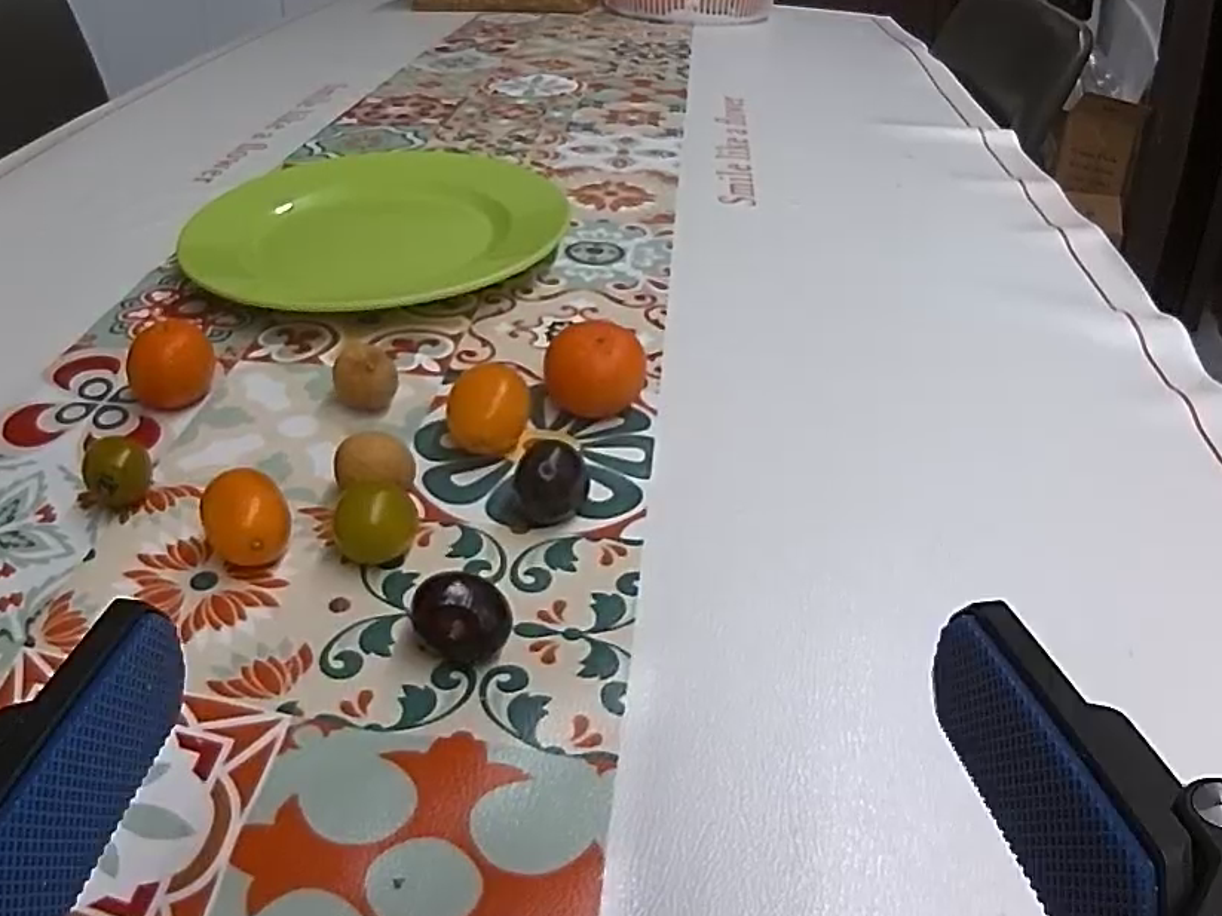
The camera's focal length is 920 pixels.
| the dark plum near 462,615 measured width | 3.0cm |
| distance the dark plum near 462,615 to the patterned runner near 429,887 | 8.0cm |
